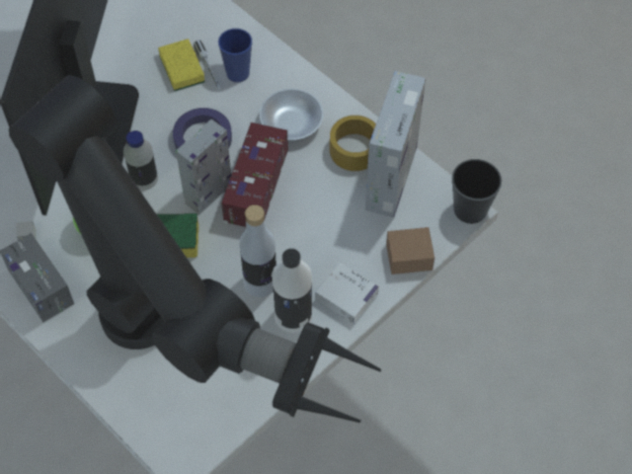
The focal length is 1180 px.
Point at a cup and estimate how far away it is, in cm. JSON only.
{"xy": [236, 53], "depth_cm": 223.2}
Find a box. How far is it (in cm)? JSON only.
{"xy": [255, 172], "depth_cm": 212.9}
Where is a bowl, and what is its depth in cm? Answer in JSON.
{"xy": [292, 113], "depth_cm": 227.6}
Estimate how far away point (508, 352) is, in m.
2.87
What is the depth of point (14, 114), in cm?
181.9
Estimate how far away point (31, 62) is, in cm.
187.3
